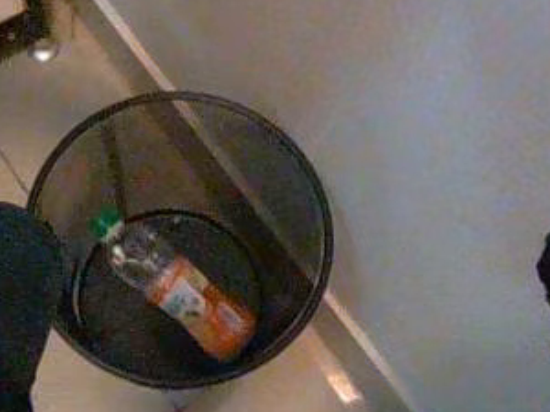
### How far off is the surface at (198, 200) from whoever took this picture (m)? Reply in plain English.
0.777 m.

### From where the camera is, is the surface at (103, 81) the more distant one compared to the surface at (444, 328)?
Yes

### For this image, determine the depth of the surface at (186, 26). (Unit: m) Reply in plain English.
Its depth is about 0.699 m.

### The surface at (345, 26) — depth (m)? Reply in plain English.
I'd say 0.489 m.

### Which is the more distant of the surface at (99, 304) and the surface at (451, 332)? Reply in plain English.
The surface at (99, 304).

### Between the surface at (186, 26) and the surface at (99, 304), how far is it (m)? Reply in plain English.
0.293 m

